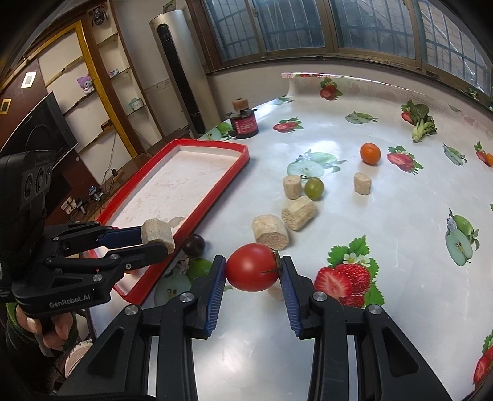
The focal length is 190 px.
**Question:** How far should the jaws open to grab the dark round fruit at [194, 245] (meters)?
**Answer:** My estimate is 0.026 meters.

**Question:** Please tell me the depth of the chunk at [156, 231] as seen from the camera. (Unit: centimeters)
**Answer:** The depth is 15.4 centimeters.

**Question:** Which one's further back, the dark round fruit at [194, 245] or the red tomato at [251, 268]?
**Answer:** The dark round fruit lies farther out.

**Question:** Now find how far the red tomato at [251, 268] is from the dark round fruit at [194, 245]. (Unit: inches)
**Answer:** Somewhere around 4.8 inches.

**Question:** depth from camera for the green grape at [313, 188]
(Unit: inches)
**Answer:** Estimated at 9.1 inches.

